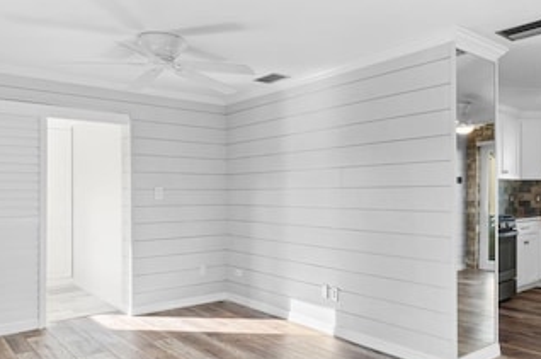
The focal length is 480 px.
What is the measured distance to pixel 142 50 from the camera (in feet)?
12.9

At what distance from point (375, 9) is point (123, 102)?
11.1 feet

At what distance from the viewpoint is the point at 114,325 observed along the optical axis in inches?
201

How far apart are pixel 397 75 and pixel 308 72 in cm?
110

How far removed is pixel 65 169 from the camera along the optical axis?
758 cm

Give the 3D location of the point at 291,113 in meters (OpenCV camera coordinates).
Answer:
(0.26, -0.69, 5.06)

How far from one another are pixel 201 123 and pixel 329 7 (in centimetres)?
323

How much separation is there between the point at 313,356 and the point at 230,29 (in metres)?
2.62

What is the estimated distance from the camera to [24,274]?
17.0 ft

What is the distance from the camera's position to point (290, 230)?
5.05m

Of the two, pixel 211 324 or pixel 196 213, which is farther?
pixel 196 213

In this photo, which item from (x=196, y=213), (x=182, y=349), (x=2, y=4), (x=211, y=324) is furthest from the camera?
(x=196, y=213)

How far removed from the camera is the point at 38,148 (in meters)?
5.29

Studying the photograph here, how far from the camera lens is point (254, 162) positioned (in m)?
5.66

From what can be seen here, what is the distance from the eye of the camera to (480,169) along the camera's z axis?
139 inches

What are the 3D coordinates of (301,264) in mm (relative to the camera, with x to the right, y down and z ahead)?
(351, 872, 4870)

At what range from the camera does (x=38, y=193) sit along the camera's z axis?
5301 mm

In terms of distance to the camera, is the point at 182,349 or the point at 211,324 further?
the point at 211,324

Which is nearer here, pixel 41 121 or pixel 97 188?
pixel 41 121

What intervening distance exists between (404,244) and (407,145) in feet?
2.59

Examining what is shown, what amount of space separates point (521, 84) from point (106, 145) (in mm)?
4843

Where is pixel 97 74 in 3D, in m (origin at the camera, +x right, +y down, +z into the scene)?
(-1.62, -1.02, 5.13)

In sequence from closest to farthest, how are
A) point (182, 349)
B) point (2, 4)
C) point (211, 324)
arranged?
point (2, 4)
point (182, 349)
point (211, 324)
